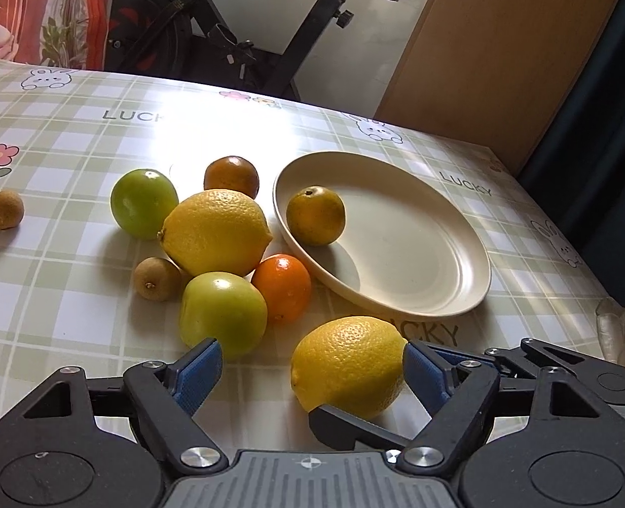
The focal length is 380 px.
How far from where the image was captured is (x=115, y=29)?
0.972 meters

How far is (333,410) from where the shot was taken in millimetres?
145

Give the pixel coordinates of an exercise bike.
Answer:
(228, 40)

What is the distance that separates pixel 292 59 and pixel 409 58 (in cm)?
46.4

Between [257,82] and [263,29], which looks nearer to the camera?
[257,82]

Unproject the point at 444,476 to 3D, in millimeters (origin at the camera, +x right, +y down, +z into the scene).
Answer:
(23, 38, 54)

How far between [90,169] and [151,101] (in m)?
0.150

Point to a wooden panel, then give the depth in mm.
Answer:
(497, 40), 535 mm

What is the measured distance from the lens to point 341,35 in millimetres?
1181

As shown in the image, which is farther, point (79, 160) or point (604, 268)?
point (604, 268)

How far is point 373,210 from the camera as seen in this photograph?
0.346m

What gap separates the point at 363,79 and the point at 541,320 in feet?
3.904

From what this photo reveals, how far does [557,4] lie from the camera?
450 mm

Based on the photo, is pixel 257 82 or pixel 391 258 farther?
pixel 257 82

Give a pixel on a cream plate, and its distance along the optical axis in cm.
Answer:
(426, 279), 29.9 cm

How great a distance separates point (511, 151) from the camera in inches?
25.78

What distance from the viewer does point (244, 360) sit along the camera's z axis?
202mm

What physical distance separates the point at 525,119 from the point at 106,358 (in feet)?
2.427

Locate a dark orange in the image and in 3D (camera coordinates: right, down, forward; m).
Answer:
(232,177), at (-0.057, -0.054, 0.262)

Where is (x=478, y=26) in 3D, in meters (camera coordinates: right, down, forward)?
(0.291, -0.398, 0.531)

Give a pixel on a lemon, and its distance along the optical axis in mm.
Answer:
(350,365), 164 mm

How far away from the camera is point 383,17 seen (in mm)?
1106
